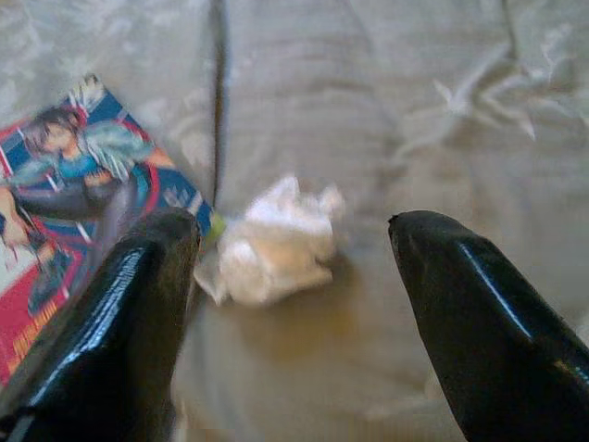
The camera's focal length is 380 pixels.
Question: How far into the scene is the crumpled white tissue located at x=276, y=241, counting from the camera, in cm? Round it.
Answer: 20 centimeters

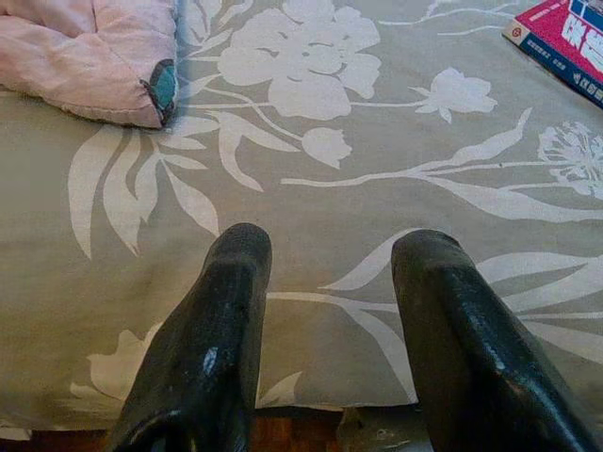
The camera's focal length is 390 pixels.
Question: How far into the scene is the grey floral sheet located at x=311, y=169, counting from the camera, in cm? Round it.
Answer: 22 centimeters

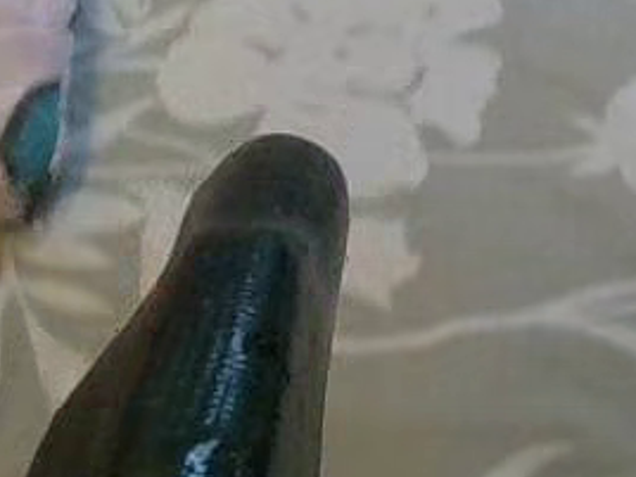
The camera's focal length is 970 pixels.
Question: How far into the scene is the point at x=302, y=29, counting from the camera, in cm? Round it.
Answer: 31 centimeters

